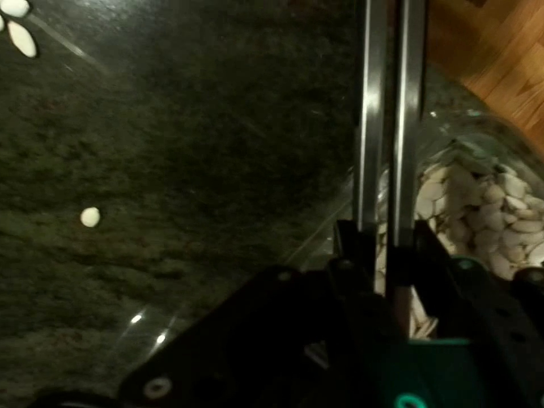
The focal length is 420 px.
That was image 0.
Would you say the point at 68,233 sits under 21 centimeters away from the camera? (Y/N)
N

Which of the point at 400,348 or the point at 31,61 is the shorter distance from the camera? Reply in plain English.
Of the point at 400,348 and the point at 31,61, the lower depth value goes to the point at 400,348.

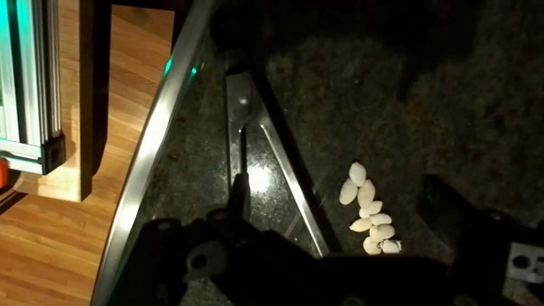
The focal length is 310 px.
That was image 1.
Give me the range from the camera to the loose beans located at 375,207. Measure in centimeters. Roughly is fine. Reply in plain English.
The loose beans located at 375,207 sits 24 centimeters from the camera.

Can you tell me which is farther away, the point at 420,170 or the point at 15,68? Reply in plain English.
Comparing how far the point at 420,170 and the point at 15,68 are from the camera, the farther is the point at 15,68.

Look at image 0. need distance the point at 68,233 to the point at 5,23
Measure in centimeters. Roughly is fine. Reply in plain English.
As the crow flies, the point at 68,233 to the point at 5,23 is 15 centimeters.

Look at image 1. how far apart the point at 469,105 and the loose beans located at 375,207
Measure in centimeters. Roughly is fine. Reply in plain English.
Going straight from the point at 469,105 to the loose beans located at 375,207 covers 10 centimeters.

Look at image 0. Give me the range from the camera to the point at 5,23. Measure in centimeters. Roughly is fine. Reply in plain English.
The point at 5,23 lies at roughly 30 centimeters from the camera.

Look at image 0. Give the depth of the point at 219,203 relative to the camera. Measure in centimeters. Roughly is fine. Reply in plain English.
The estimated depth of the point at 219,203 from the camera is 31 centimeters.

